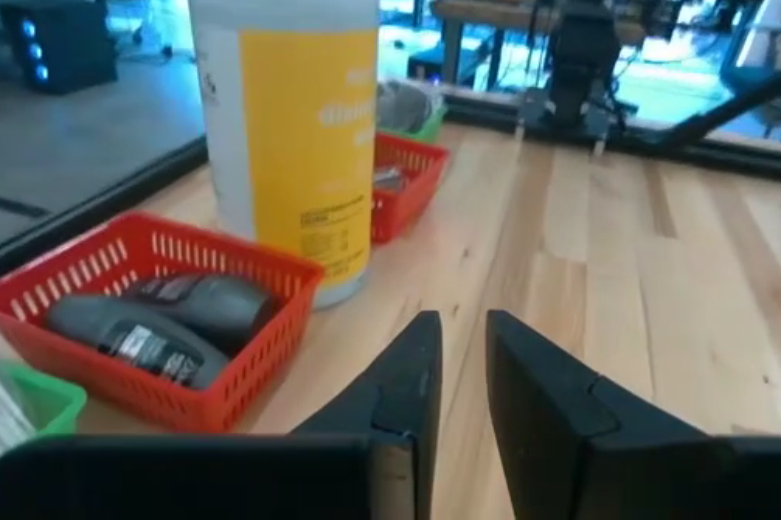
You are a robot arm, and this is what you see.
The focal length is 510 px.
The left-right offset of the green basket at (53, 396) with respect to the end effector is 7 inches to the left.
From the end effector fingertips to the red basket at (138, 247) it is 12 inches.
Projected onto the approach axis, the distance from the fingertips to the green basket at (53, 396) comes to 3 inches.
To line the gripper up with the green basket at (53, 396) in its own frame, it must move 3 inches down.
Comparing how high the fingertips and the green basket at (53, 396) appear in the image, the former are higher.
